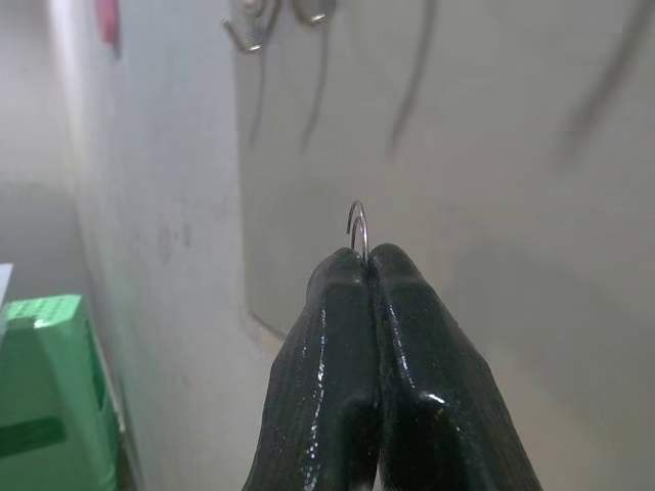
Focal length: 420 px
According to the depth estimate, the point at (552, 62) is 116 millimetres from the camera.
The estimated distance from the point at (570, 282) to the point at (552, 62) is 63 millimetres.
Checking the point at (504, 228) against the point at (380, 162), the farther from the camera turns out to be the point at (380, 162).
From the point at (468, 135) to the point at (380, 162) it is 46 millimetres.
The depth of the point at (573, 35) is 110 millimetres.
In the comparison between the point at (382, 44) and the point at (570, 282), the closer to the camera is the point at (570, 282).
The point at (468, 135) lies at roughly 140 millimetres from the camera.
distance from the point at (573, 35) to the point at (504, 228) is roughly 57 millimetres
